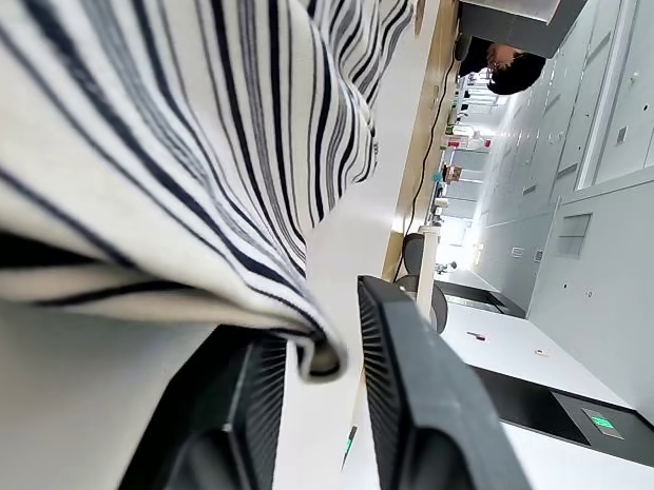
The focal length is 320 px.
The range from the camera to pixel x=177, y=44 is 0.07 meters.
The direct distance between pixel x=289, y=101 and pixel x=91, y=254 works out to 0.07 meters.
Straight-line distance, pixel x=177, y=44 to pixel x=157, y=195: 0.03 meters.
The estimated depth of pixel x=210, y=13 from the camera is 0.07 meters.
The camera depth at pixel x=157, y=195 is 0.06 meters.
Judging by eye, pixel x=157, y=54 is 0.06 meters from the camera.
In the real scene, pixel x=210, y=13 and pixel x=392, y=337 are separated by 0.08 meters, point to point.
